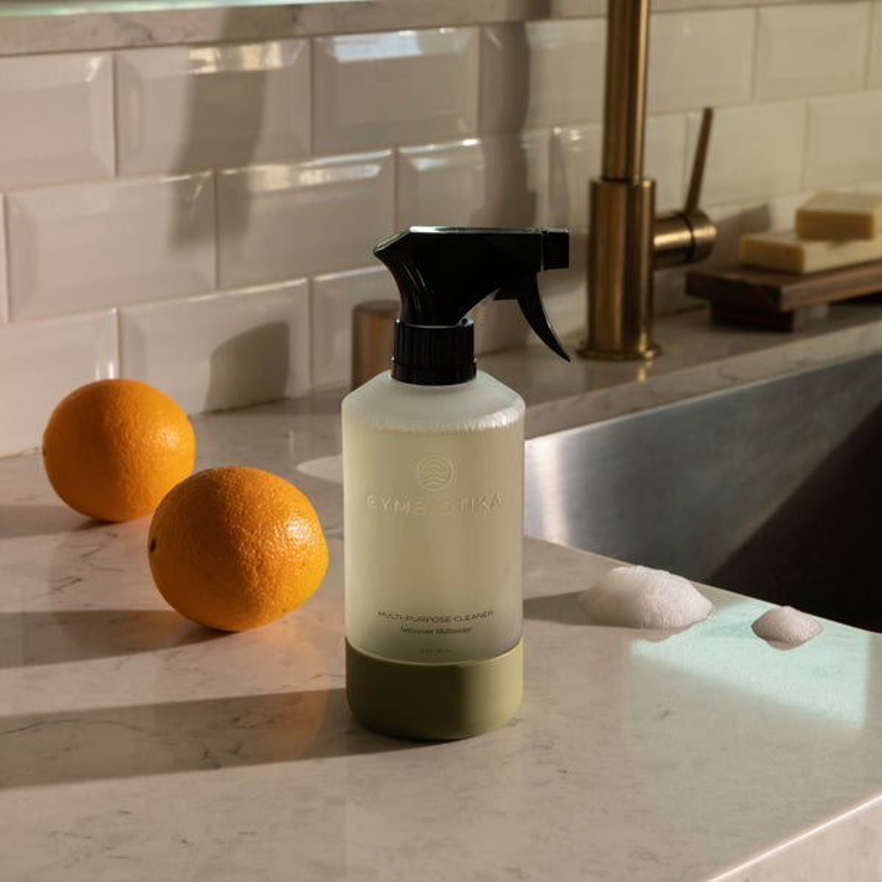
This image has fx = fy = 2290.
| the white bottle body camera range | 927 mm |
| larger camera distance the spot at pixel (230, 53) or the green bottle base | The spot at pixel (230, 53) |
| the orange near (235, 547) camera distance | 1037 mm |
